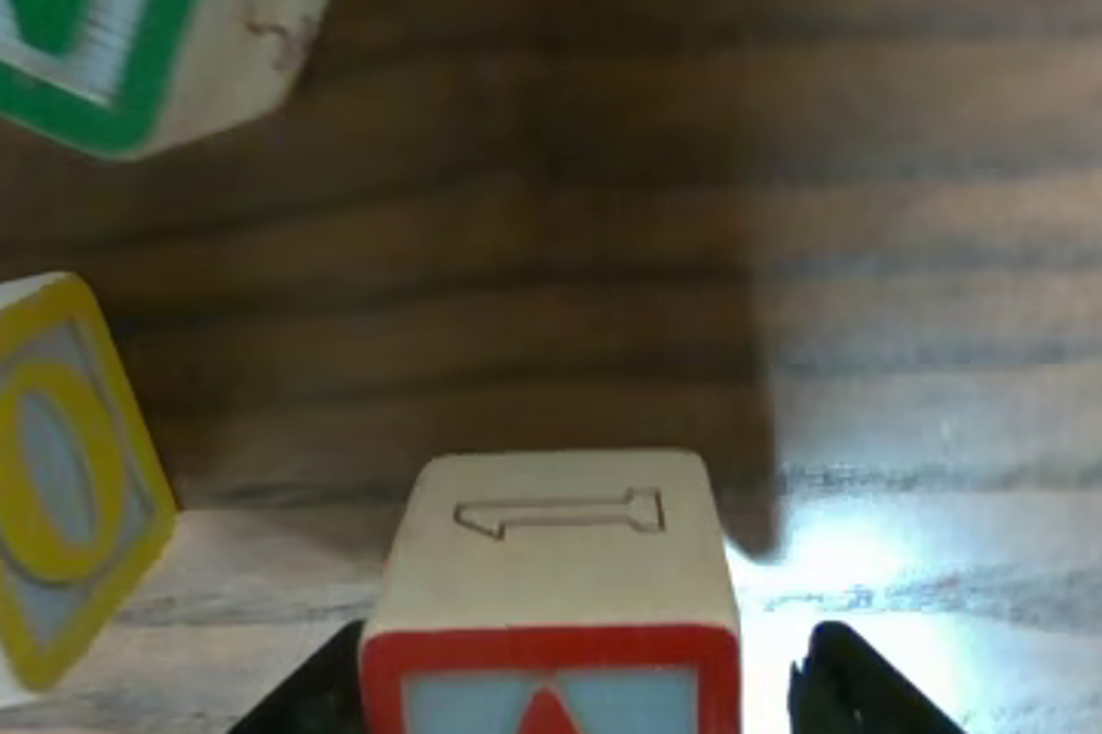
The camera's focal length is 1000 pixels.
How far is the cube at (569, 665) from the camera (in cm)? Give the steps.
True size ≈ 2.9 cm
Edge pixels: (362, 665), (739, 665)
Apparent size = 739 - 362 = 377 px
Depth = focal length * true size / apparent size = 1000 * 2.9 / 377 = 7.7 cm
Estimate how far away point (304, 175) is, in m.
0.094
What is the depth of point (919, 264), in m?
0.097
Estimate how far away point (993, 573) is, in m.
0.107
